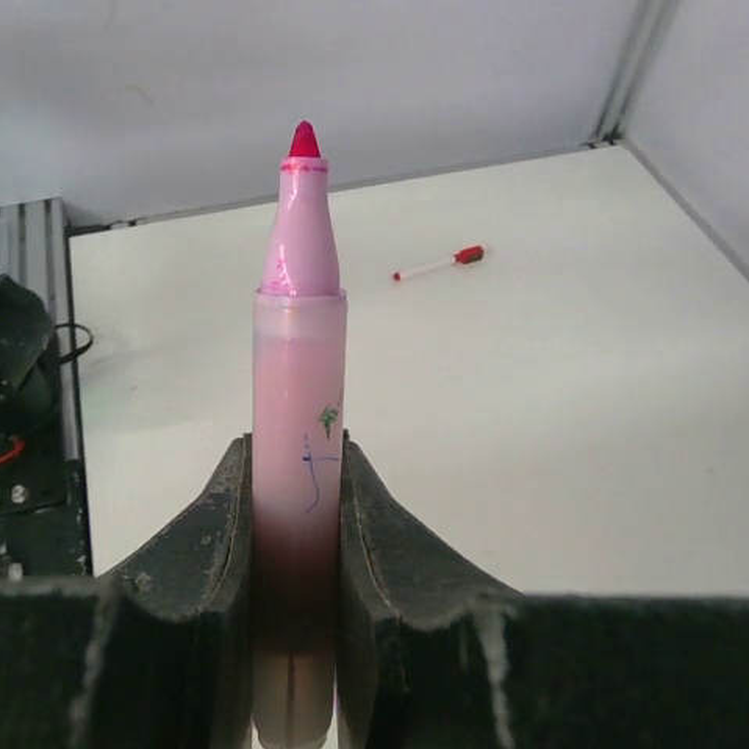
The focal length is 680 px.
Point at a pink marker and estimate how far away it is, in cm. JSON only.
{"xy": [297, 297], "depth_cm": 9.9}
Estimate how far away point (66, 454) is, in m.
0.587
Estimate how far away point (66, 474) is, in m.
0.572
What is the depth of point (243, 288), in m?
0.713
